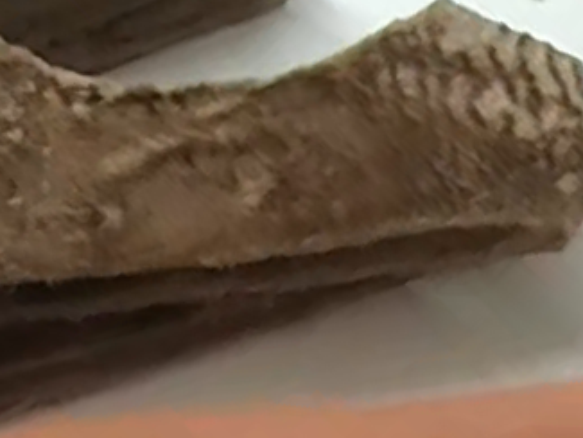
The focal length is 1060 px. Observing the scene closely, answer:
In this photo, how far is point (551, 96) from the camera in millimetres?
521

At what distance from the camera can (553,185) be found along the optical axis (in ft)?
1.622

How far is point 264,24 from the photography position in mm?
690

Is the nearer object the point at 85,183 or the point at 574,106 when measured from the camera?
the point at 85,183

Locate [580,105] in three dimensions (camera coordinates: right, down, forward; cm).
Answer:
(13.7, -5.5, 52.2)

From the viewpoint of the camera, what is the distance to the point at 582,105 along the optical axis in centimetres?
52.4

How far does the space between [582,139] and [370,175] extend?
104 mm

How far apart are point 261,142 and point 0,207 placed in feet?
0.404

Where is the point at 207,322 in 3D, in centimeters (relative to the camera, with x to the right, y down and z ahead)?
(-3.9, 4.7, 48.2)

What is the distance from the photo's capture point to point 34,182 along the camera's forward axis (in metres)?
0.461

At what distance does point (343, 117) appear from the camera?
0.507 m

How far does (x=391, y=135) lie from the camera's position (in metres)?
0.500

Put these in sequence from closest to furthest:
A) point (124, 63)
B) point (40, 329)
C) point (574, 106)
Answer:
point (40, 329), point (574, 106), point (124, 63)

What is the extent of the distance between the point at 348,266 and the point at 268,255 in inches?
1.60

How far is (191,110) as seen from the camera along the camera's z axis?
503 mm

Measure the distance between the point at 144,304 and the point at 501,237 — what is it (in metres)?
0.168

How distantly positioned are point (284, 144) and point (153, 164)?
0.063 metres

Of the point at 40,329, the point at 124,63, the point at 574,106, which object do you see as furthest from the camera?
the point at 124,63

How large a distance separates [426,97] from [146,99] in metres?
0.134

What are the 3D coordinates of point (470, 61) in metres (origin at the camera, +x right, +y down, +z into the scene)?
(0.087, -0.077, 0.526)

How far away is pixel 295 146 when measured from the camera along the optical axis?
49.2cm

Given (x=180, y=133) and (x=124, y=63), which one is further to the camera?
(x=124, y=63)
